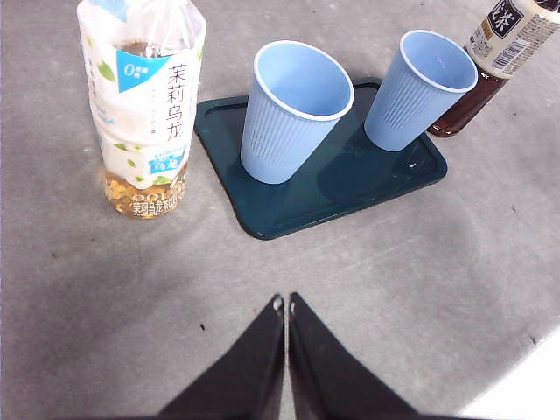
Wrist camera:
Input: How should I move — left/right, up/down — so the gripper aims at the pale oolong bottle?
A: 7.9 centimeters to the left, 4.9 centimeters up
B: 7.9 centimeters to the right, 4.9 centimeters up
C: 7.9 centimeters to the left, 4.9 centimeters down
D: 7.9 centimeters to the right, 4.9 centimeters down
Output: A
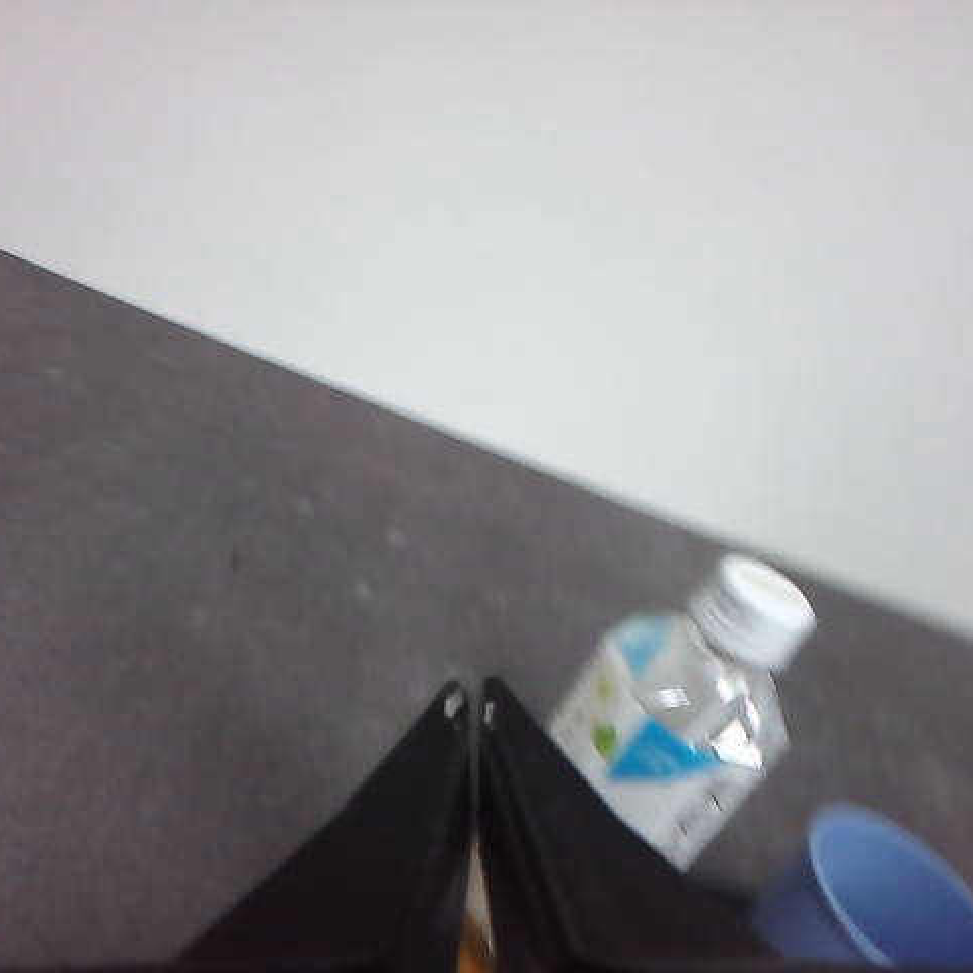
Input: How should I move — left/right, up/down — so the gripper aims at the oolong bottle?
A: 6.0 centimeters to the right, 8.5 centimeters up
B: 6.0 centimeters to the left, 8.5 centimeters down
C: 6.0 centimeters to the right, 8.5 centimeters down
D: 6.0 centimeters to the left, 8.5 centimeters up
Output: C
